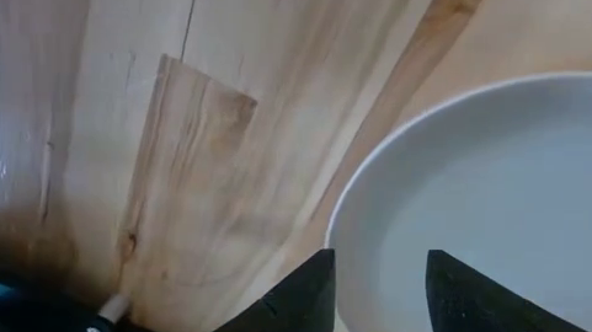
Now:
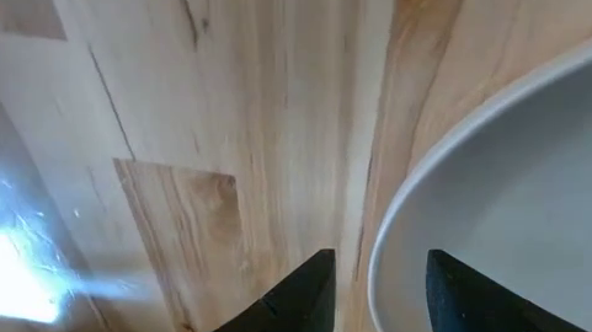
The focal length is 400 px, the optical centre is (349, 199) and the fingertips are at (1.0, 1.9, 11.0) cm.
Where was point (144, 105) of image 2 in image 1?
[217, 21]
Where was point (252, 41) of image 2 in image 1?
[322, 8]
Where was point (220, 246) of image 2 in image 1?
[213, 158]
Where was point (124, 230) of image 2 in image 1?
[131, 117]
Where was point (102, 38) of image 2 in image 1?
out of view
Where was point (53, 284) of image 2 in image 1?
[15, 154]
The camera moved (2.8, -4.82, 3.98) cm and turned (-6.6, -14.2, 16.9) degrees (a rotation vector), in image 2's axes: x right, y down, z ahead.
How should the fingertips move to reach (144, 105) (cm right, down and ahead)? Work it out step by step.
Same point in image 1: (217, 21)
Lens distortion: small
Without the rotation = (217, 21) rotated by (6.6, 14.2, -16.9) degrees = (264, 9)
Shift in x = 264 − 144 = 120 px
Pixels from centre = 264 − 349 = -85 px
Depth = (focal length × move right − pixels from centre × move ahead) / shift = (400 × 2.8 − (-85) × 3.98) / 120 = (1120 − (-338.3)) / 120 = 1458.3 / 120 = 12.2 cm
Right of the camera = (x − centre x) × depth / focal length = (144 − 349) × 12.2 / 400 = -6.3 cm
Down from the camera = (y − centre y) × depth / focal length = (105 − 199) × 12.2 / 400 = -2.9 cm
From the fingertips = (right, down, depth) − fingertips = (-6.3, -2.9, 12.2) − (1.0, 1.9, 11.0) = (-7.3, -4.8, 1.2) cm
Between the fingers? no
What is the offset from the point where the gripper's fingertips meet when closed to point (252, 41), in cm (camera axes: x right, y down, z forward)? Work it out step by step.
Same point in image 1: (322, 8)
Lens distortion: small
Without the rotation = (322, 8) rotated by (6.6, 14.2, -16.9) degrees = (357, -48)
Shift in x = 357 − 252 = 105 px
Pixels from centre = 357 − 349 = 8 px
Depth = (focal length × move right − pixels from centre × move ahead) / shift = (400 × 2.8 − 8 × 3.98) / 105 = (1120 − 31.84) / 105 = 1088.16 / 105 = 10.4 cm
Right of the camera = (x − centre x) × depth / focal length = (252 − 349) × 10.4 / 400 = -2.5 cm
Down from the camera = (y − centre y) × depth / focal length = (41 − 199) × 10.4 / 400 = -4.1 cm
From the fingertips = (right, down, depth) − fingertips = (-2.5, -4.1, 10.4) − (1.0, 1.9, 11.0) = (-3.5, -6.0, -0.6) cm
Between the fingers? no
